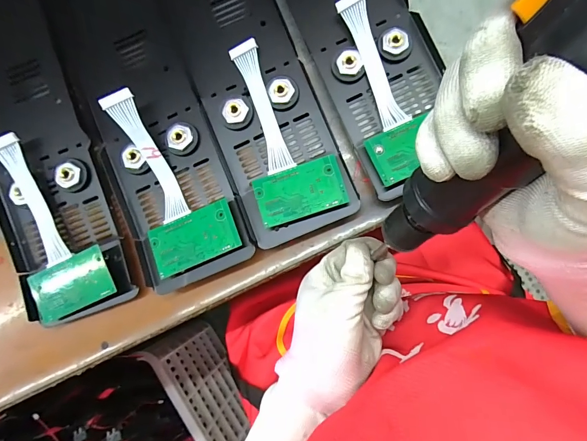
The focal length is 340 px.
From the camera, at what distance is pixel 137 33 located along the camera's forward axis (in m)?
0.335

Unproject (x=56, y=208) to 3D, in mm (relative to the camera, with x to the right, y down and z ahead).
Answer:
(-214, -11, 328)

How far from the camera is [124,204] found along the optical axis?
0.318m

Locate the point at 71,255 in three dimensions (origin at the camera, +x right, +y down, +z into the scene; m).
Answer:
(-0.196, 0.031, 0.319)

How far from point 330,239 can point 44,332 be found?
0.273 metres

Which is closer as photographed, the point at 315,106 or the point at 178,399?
the point at 315,106

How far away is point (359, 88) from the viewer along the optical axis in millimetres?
299

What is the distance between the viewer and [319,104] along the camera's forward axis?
0.990 ft

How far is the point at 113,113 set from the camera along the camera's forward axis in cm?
29.5

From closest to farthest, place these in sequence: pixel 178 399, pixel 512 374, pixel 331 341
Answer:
pixel 512 374
pixel 331 341
pixel 178 399

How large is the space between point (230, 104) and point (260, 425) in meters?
0.258

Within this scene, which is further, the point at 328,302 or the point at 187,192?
the point at 187,192

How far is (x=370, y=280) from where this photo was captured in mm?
251

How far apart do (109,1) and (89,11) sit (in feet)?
0.067

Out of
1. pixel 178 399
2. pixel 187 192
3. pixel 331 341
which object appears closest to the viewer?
pixel 331 341

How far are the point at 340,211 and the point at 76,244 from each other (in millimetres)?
243

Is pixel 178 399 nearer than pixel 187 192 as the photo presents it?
No

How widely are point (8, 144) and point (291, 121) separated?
9.56 inches

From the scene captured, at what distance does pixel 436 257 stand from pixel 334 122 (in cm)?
24.5

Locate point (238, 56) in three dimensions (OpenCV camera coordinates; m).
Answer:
(-0.047, -0.144, 0.307)

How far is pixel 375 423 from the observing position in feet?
0.573

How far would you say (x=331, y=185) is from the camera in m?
0.285

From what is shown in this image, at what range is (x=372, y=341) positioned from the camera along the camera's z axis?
0.270m
